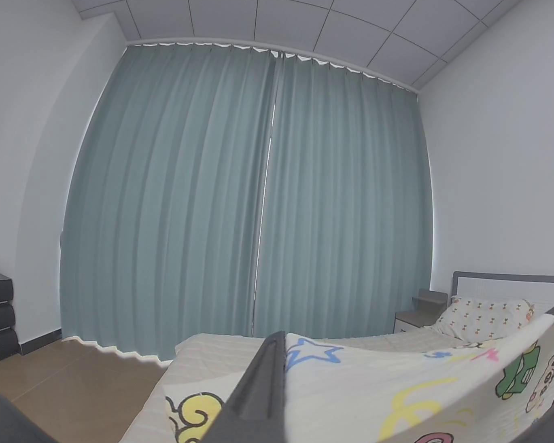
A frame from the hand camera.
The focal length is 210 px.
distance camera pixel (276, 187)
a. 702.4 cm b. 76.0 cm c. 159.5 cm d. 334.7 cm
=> c
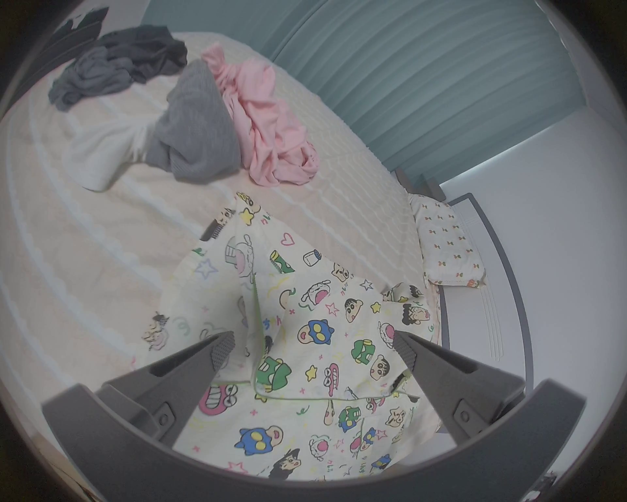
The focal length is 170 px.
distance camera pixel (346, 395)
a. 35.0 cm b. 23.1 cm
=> b
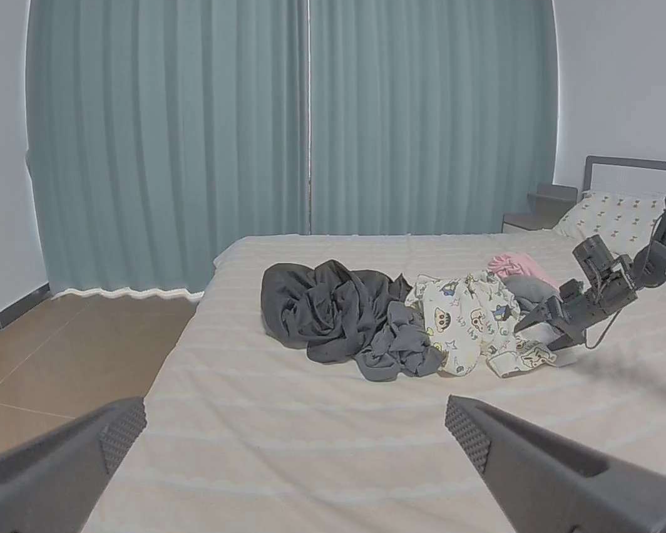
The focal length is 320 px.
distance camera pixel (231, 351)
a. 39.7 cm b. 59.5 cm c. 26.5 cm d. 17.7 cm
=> b
